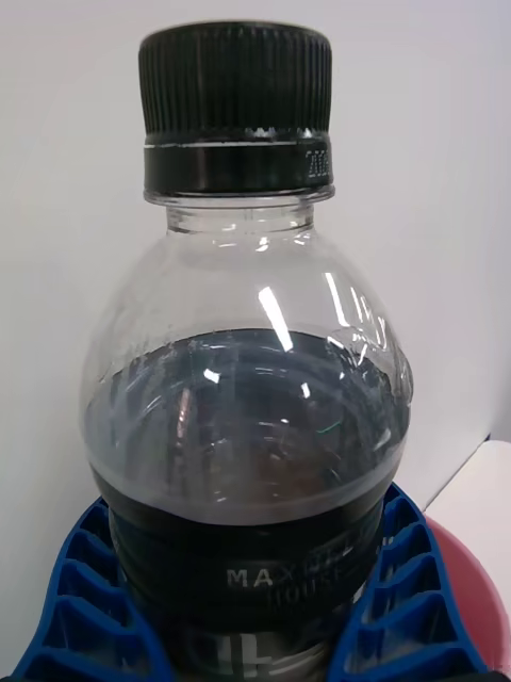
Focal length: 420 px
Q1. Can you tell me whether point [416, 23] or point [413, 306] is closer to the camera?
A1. point [416, 23]

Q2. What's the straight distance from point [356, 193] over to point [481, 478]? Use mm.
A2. ~573 mm

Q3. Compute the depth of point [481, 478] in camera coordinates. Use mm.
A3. ~662 mm

